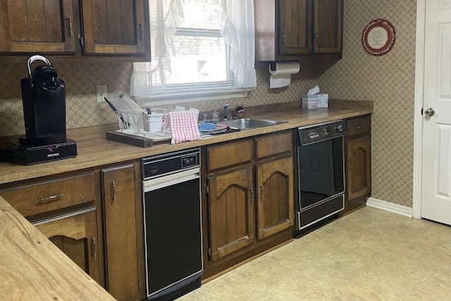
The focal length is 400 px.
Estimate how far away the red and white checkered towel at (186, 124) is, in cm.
241.4
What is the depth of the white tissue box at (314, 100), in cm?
394.5
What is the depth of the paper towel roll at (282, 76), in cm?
370.5
